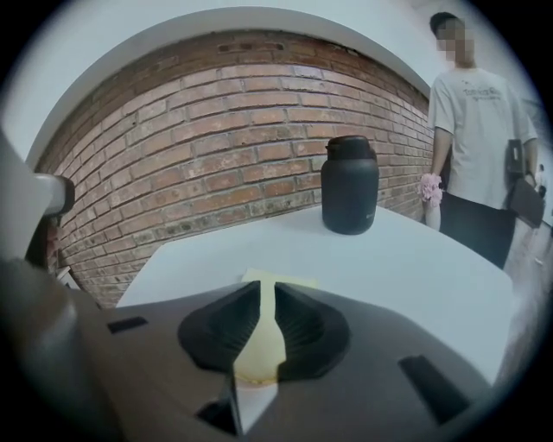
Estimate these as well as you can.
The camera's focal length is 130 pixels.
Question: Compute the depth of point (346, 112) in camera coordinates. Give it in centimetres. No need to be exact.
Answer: Approximately 38 cm.

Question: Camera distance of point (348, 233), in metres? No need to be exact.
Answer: Point (348, 233) sits about 0.29 m away.

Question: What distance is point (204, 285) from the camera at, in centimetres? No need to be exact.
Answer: Maybe 22 cm.

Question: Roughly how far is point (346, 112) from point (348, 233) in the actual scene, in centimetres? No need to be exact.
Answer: Roughly 47 cm in a straight line.

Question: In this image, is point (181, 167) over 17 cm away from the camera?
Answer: Yes.

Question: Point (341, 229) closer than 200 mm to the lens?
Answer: No.

